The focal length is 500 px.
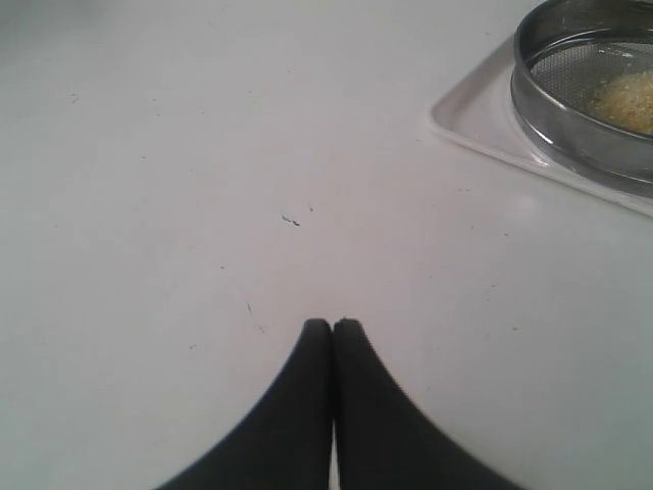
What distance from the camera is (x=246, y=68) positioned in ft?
1.536

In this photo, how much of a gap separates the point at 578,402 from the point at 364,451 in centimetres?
19.7

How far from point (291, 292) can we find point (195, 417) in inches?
3.13

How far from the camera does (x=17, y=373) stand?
0.253 m

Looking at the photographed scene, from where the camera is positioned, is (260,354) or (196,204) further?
(196,204)

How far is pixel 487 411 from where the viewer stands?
224 millimetres

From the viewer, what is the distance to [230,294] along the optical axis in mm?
279

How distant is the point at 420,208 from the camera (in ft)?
1.053

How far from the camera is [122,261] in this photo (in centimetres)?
30.2

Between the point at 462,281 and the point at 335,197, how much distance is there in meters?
0.101

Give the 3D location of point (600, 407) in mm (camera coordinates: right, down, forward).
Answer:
(121, 81, 223)

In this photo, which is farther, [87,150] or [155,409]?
[87,150]

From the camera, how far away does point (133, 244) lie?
1.023 ft

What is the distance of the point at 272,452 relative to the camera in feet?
0.219

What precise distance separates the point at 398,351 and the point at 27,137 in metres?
0.343

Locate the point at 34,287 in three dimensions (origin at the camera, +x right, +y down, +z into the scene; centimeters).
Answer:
(-16.7, 3.7, 29.2)

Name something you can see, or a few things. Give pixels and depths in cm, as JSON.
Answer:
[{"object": "tray", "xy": [481, 117], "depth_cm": 38.7}]

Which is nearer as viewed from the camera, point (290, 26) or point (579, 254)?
point (579, 254)
